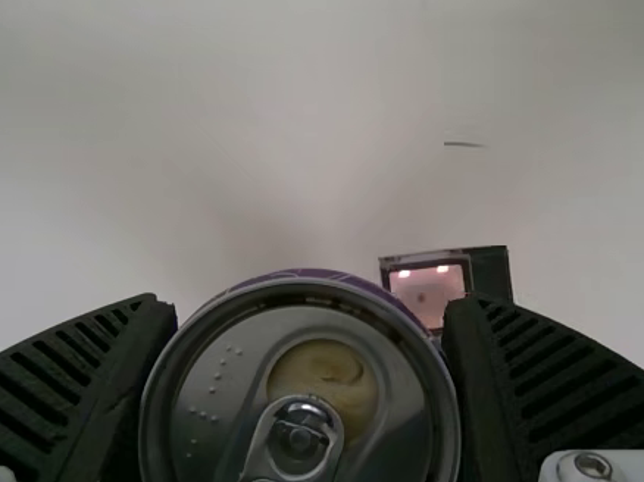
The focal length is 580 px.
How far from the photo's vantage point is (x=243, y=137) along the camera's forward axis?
307 millimetres

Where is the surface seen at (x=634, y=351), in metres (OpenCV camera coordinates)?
(0.172, 0.061, 0.304)

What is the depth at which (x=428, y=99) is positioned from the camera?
31.0 cm

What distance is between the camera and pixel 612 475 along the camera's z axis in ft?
0.215

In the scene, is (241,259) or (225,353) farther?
(241,259)

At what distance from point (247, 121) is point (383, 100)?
0.073m

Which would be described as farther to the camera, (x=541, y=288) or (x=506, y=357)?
(x=541, y=288)

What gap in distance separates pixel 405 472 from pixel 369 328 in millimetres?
26

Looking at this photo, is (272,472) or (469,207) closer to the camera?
(272,472)

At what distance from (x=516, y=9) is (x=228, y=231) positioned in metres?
0.198

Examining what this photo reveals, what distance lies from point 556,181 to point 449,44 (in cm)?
9.5

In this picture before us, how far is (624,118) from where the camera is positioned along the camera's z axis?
1.019ft

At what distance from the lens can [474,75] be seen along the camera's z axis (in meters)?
0.311

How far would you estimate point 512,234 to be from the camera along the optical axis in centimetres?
30.7

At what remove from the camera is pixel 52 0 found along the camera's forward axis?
30.9 centimetres

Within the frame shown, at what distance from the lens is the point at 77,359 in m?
0.101

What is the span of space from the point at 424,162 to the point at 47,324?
0.214 meters

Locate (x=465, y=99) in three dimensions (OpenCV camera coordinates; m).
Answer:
(0.078, -0.077, 0.310)

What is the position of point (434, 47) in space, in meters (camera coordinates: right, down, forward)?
(0.061, -0.105, 0.311)

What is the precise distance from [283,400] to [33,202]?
25.4cm

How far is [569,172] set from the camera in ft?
1.013
